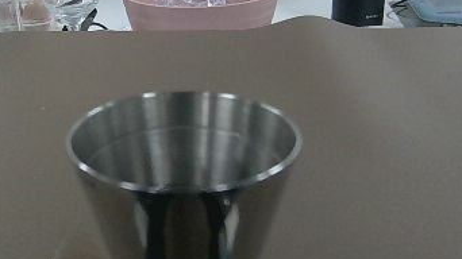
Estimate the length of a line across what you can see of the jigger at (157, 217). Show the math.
Actual size ≈ 3.7 cm
Opposite edges: (84, 189), (257, 255)
Apparent size = √((257 - 84)² + (255 - 189)²) = 185 px
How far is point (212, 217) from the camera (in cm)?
11.1
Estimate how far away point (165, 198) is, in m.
0.108
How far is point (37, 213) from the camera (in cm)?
31.2
